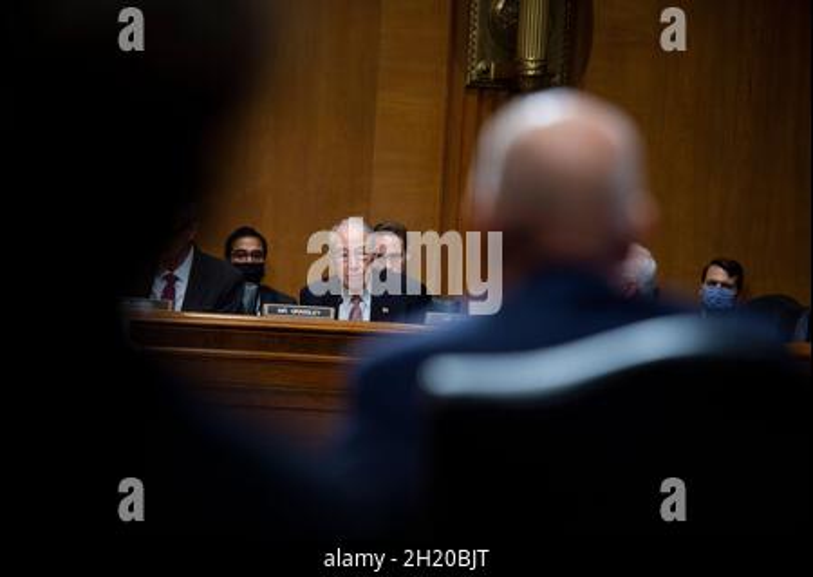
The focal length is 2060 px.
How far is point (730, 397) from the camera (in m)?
3.164
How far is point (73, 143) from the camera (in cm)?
276.1
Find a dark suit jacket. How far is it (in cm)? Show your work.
Pixel: (401, 362)
Edges: (340, 463), (600, 279)
Size in pixels = sqrt((600 - 340)^2 + (463 - 279)^2) = 319 px
Physical size ≈ 49.7 cm
Depth = focal length * physical size / size in pixels = 2060 * 49.7 / 319 = 320.9 cm
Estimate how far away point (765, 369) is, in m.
3.168
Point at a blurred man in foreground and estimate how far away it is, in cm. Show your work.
Pixel: (548, 270)
Edges: (364, 505), (624, 114)
Size in pixels = sqrt((624 - 364)^2 + (505 - 114)^2) = 470 px
Physical size ≈ 74.5 cm
Depth = focal length * physical size / size in pixels = 2060 * 74.5 / 470 = 326.5 cm
